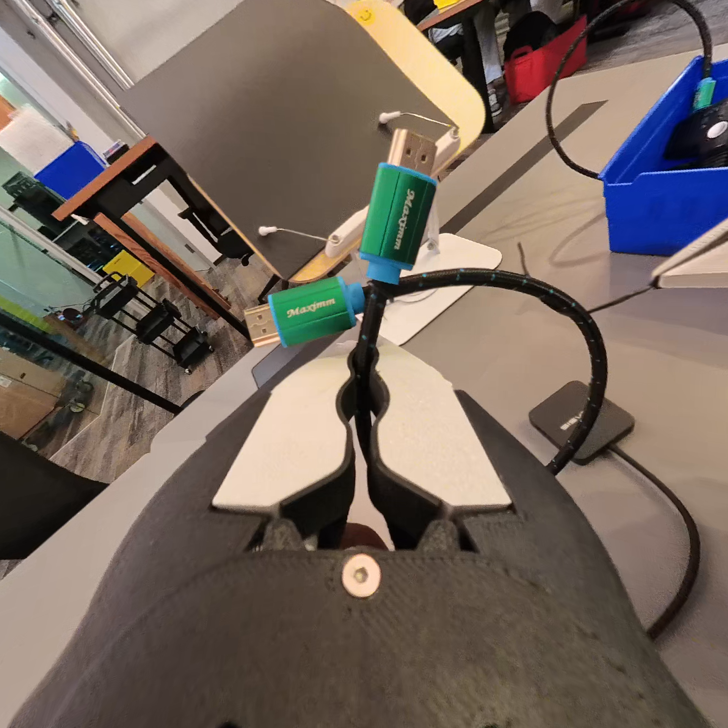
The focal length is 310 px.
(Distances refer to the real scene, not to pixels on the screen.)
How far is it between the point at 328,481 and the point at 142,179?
1702 millimetres

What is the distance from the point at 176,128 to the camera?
389 mm

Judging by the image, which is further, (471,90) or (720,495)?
(471,90)

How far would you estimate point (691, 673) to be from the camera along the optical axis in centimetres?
18.2

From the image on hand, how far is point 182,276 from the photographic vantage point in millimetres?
1752

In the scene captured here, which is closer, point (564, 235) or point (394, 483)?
point (394, 483)

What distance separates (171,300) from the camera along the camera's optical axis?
12.722 ft

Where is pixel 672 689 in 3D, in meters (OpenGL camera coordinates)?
(0.042, -0.044, -0.041)

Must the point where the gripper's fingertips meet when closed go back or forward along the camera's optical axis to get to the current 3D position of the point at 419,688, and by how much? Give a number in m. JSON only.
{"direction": "back", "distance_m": 0.104}

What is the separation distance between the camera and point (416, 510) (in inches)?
2.62

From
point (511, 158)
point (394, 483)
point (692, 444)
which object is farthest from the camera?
point (511, 158)

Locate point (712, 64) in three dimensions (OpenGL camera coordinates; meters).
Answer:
(0.388, 0.333, -0.340)

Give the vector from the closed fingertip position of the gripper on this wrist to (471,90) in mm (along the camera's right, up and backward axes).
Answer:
(135, 333, -241)

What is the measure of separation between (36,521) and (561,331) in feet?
4.259

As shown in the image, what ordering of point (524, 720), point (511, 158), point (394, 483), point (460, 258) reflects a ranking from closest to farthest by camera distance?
point (524, 720) → point (394, 483) → point (460, 258) → point (511, 158)

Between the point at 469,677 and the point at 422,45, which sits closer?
the point at 469,677

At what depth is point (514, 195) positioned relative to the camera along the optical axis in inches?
20.91

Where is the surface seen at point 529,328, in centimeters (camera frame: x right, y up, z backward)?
(20.0, 4.3, -36.8)

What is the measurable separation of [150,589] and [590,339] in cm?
16.1

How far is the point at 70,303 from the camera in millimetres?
3748

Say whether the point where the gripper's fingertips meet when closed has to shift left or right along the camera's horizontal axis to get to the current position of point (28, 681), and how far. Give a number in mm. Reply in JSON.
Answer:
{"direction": "left", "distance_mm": 482}

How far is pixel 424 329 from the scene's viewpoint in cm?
45.2

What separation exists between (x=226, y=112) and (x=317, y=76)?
0.125 meters

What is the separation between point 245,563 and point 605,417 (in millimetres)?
317

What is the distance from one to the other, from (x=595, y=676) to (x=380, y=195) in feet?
0.350

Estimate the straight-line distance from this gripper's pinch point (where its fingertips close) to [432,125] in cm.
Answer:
37.5

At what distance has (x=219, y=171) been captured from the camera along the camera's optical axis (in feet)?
1.225
